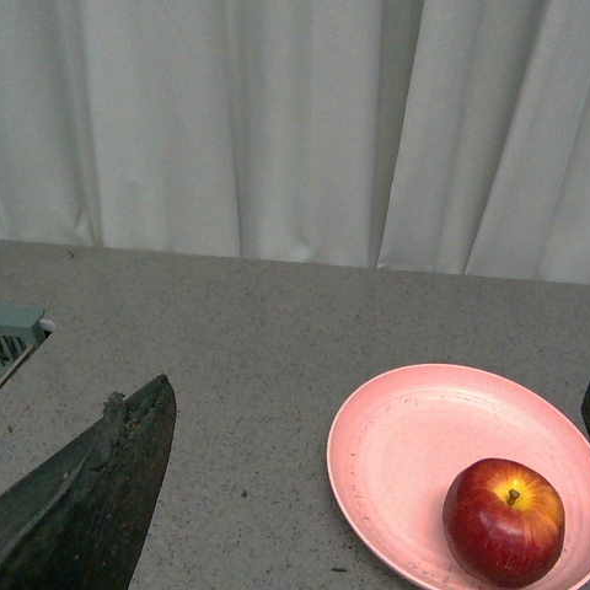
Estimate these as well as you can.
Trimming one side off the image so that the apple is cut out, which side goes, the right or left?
right

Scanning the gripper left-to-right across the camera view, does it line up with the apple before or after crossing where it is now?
after

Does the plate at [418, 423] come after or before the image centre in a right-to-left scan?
before

